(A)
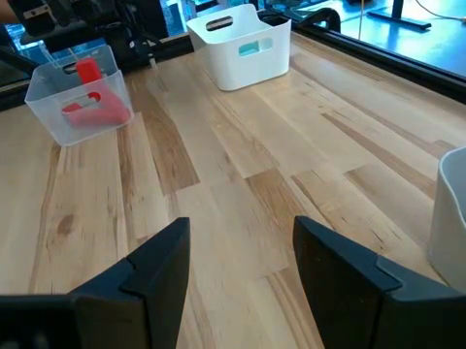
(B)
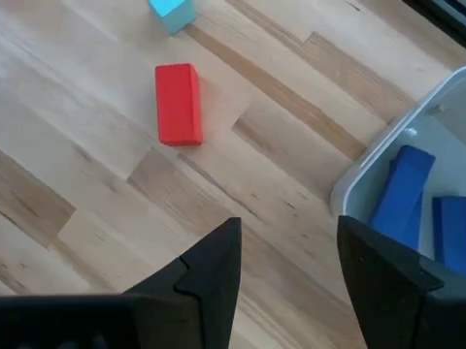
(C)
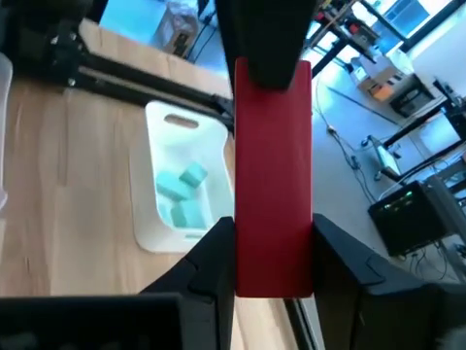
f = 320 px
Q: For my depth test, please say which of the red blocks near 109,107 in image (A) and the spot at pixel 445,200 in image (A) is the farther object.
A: the red blocks near 109,107 in image (A)
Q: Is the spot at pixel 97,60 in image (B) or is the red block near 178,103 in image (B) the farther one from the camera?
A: the spot at pixel 97,60 in image (B)
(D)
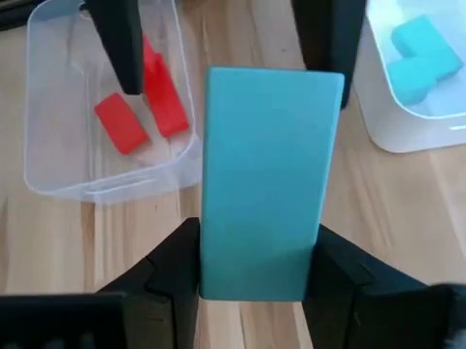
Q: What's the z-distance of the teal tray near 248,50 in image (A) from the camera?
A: 48.6 centimetres
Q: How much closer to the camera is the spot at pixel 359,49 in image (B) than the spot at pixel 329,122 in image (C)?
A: 341.9 centimetres
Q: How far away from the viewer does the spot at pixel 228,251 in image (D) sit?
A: 8.2 centimetres
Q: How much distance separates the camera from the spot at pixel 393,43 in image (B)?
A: 26.9 centimetres
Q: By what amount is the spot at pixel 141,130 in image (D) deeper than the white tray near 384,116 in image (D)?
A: 6.4 centimetres
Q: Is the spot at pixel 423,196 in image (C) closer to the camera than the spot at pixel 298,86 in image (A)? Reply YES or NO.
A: NO
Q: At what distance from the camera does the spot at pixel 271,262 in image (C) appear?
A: 9.3 centimetres
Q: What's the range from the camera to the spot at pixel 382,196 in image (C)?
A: 337.0 centimetres
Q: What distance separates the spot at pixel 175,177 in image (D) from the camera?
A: 26.4 centimetres
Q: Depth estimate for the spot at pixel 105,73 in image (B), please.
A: 28.9 centimetres
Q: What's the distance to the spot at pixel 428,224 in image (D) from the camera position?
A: 26.3 centimetres
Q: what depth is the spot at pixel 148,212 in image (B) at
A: 28.1 centimetres
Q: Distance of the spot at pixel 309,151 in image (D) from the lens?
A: 7.5 centimetres
